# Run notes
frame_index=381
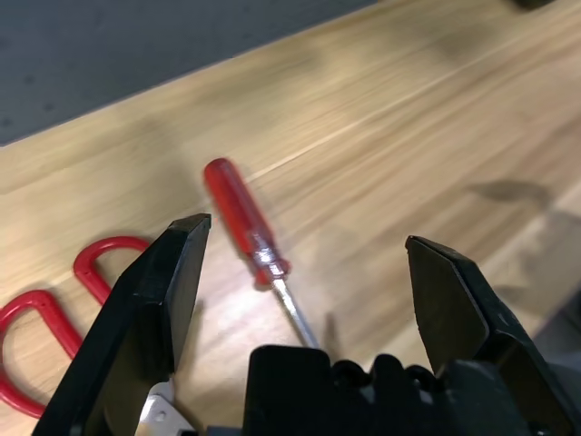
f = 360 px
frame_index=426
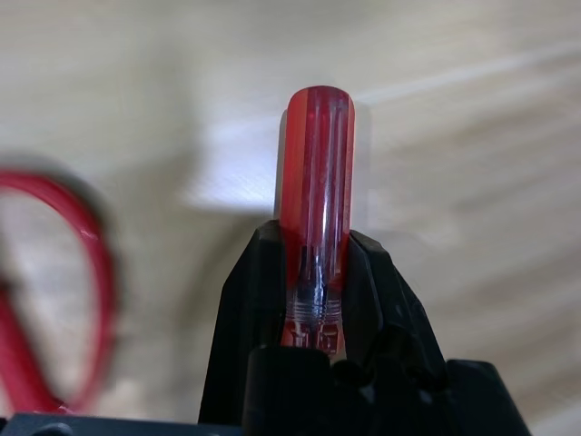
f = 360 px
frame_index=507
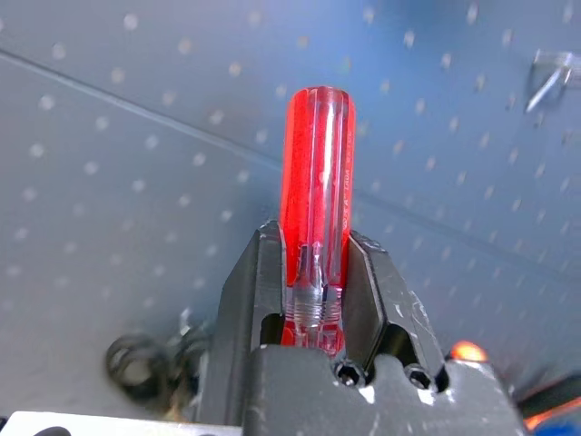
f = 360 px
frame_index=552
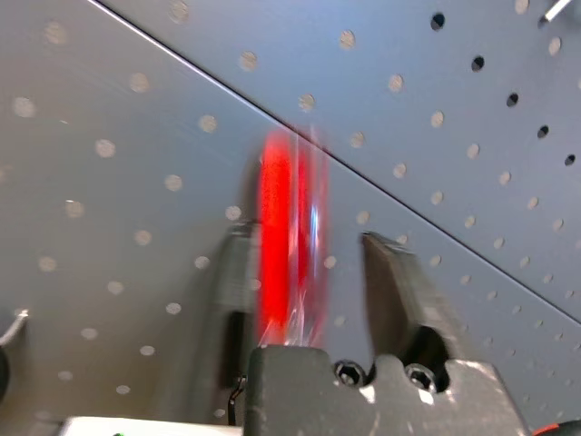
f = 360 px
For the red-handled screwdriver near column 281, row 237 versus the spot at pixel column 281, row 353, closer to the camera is the spot at pixel column 281, row 353.
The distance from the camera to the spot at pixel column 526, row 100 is 157 mm.
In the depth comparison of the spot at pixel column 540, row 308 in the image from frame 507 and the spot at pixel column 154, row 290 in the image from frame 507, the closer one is the spot at pixel column 154, row 290 in the image from frame 507.
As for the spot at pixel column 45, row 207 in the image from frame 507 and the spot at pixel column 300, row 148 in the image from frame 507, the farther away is the spot at pixel column 45, row 207 in the image from frame 507.
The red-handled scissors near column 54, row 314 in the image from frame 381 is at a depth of 199 mm.
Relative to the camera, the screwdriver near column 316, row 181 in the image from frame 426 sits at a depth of 112 mm.
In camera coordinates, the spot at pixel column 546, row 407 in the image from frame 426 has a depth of 131 mm.
